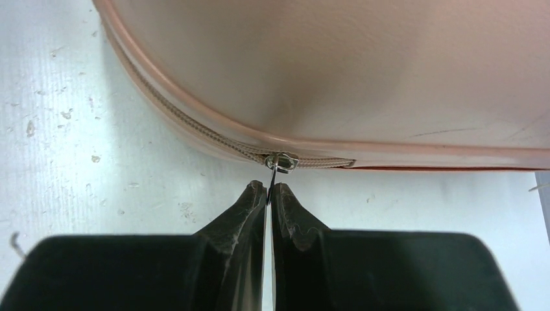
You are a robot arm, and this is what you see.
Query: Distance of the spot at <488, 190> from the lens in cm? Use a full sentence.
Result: Seen from the camera, the spot at <488, 190> lies at a depth of 33.9 cm.
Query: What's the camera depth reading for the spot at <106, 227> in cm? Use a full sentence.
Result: As far as I can tell, the spot at <106, 227> is 20.0 cm from the camera.
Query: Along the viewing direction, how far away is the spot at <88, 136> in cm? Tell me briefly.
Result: The spot at <88, 136> is at a depth of 20.2 cm.
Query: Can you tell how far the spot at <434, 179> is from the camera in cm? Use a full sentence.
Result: The spot at <434, 179> appears at a camera distance of 31.0 cm.
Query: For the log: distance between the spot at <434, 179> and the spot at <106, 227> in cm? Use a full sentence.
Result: The segment joining the spot at <434, 179> and the spot at <106, 227> has a length of 32.0 cm.
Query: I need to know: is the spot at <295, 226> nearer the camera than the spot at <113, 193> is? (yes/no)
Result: Yes
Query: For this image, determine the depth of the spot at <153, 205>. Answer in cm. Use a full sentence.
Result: Looking through the camera, the spot at <153, 205> is about 21.2 cm away.
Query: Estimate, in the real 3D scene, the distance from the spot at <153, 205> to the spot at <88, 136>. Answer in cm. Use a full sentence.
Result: The real-world distance between the spot at <153, 205> and the spot at <88, 136> is approximately 6.8 cm.
